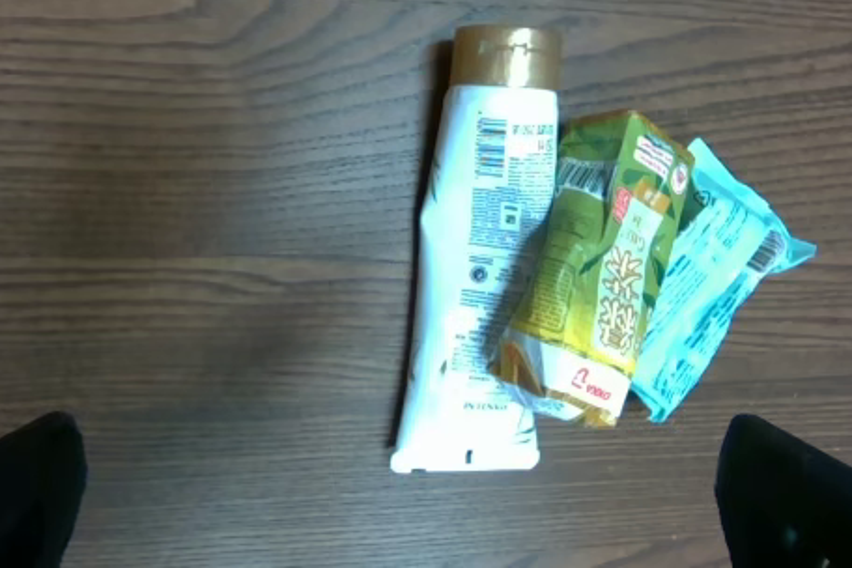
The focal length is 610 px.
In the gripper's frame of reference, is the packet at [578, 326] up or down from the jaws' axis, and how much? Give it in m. Down 0.068 m
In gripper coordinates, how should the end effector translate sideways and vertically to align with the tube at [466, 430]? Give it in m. Right 0.036 m, down 0.137 m
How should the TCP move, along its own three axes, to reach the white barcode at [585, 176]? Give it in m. Right 0.084 m, down 0.021 m, forward 0.176 m
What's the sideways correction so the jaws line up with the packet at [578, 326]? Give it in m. Right 0.076 m
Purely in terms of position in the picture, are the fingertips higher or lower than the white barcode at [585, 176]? Lower
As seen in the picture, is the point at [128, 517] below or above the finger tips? Below
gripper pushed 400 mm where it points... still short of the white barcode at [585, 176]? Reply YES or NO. NO
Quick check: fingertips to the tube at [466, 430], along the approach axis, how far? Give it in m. 0.146 m
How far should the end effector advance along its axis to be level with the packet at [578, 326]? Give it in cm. 13.2 cm
